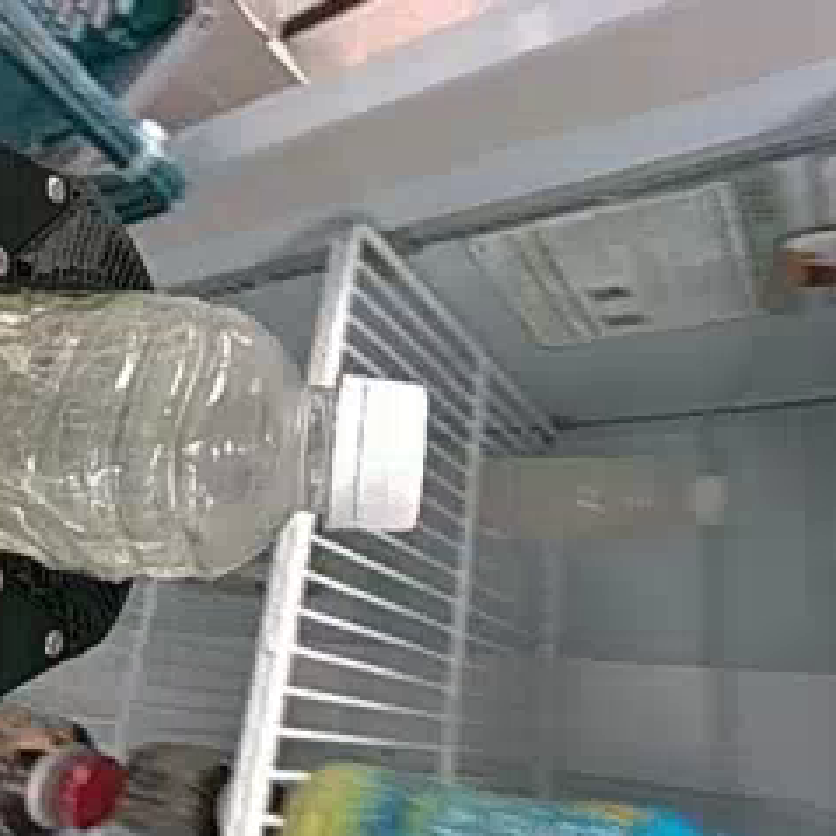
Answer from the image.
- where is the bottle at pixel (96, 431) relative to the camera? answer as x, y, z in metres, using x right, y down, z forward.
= (-0.051, 0.003, 0.130)
